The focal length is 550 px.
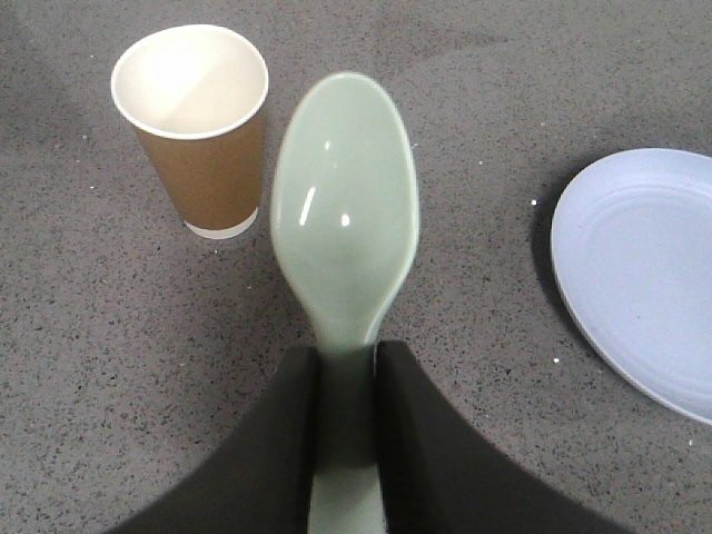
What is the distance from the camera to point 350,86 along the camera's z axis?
0.400ft

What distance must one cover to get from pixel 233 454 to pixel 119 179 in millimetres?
395

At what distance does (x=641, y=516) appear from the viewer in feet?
1.08

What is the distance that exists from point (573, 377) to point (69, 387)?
0.33 meters

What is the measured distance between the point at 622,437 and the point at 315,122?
1.089ft

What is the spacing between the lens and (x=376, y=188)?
124 millimetres

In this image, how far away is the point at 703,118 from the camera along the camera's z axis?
19.82 inches

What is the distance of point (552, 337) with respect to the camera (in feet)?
1.26

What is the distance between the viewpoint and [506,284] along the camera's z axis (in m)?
0.40

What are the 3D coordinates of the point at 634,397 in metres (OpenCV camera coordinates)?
(0.196, 0.104, 0.366)

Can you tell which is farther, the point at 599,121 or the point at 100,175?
the point at 599,121

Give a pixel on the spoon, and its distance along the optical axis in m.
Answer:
(346,213), 0.125 m

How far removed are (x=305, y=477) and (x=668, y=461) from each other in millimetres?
352

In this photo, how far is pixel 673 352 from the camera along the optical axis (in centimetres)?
37.7

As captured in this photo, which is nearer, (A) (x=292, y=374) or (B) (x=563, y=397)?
(A) (x=292, y=374)

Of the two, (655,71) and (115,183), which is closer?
(115,183)

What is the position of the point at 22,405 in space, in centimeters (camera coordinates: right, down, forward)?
(-19.5, 10.1, 34.0)

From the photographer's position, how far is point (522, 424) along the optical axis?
35.2 cm
